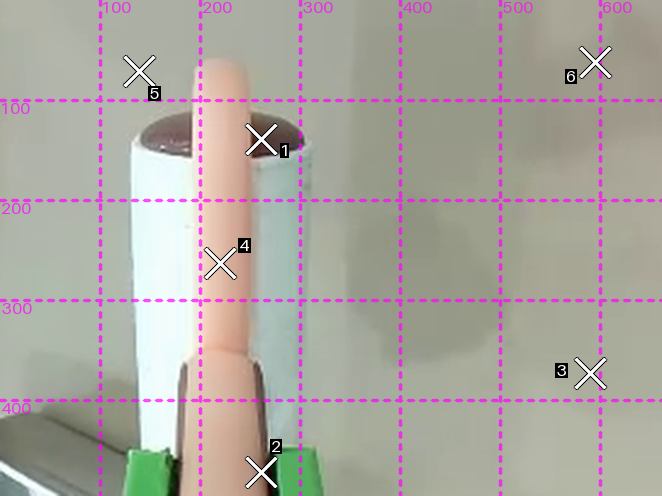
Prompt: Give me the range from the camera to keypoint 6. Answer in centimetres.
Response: about 23.1 cm

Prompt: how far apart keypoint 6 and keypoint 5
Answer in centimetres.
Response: about 17.7 cm

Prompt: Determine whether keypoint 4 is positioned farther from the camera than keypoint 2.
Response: yes

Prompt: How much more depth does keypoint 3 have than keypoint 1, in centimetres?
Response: about 6.5 cm

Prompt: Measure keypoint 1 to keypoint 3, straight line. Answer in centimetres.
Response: about 12.8 cm

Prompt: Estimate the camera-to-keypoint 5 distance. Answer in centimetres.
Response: about 33.0 cm

